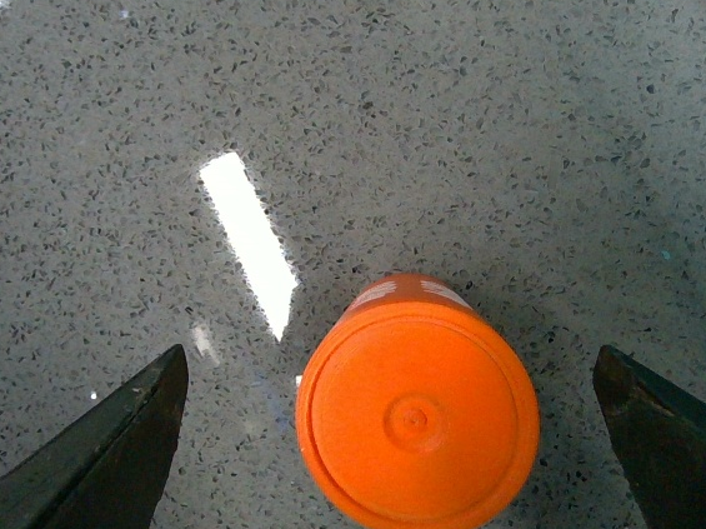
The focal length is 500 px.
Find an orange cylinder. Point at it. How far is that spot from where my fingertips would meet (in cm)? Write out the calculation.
Where the fingertips would meet: pixel (378, 359), depth ≈ 10.0 cm
Orange cylinder: pixel (417, 407), depth ≈ 9.1 cm
Ahead = object depth - fingertip depth = 9.1 - 10.0 = -0.9 cm
Right of the fingertips ≈ 0.7 cm
Down from the fingertips ≈ 0.7 cm
Straight-line distance = √(ahead² + right² + down²) = √((-0.9)² + 0.7² + 0.7²) = 1.3 cm
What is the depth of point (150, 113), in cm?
17.8
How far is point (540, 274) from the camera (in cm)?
16.4
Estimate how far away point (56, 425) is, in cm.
18.2
